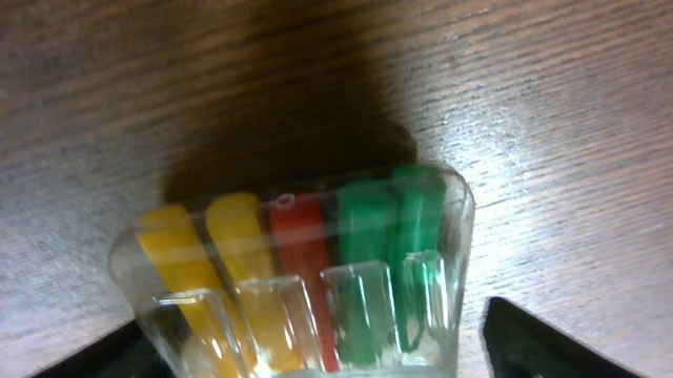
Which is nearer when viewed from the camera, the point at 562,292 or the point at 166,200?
the point at 166,200

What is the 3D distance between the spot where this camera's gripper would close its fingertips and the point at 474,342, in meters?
0.061

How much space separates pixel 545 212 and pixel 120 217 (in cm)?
11.0

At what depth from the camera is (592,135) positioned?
8.4cm

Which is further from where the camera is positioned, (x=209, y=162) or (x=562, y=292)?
(x=562, y=292)

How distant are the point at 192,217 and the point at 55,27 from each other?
4.1 cm

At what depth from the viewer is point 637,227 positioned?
10.2 cm

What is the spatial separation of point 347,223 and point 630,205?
0.293 ft

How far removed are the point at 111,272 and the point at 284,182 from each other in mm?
50

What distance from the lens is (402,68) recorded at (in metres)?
0.070

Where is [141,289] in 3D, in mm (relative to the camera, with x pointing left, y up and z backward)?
(37, -19, -65)

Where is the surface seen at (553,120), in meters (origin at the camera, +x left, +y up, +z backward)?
(-0.052, 0.016, -0.080)

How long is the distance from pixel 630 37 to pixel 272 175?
0.083m

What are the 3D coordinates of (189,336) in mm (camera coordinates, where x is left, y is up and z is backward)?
(29, -30, -68)

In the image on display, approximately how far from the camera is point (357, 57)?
68 millimetres

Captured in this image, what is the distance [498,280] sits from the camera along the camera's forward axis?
0.348 feet

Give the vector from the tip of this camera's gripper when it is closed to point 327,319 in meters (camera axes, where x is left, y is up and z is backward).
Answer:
(0.001, 0.008, 0.026)

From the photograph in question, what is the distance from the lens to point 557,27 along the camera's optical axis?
0.070 m

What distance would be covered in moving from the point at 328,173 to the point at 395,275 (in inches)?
1.09

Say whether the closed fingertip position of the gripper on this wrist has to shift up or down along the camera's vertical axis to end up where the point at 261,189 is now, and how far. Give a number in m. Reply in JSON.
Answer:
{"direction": "up", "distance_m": 0.034}

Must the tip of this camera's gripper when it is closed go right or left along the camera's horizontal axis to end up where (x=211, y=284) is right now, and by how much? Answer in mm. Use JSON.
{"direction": "left", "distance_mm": 23}

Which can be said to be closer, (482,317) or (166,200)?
(166,200)

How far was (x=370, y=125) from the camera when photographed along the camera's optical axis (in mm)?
75

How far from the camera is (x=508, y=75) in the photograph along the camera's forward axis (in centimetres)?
7.3

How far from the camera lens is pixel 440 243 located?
67 millimetres
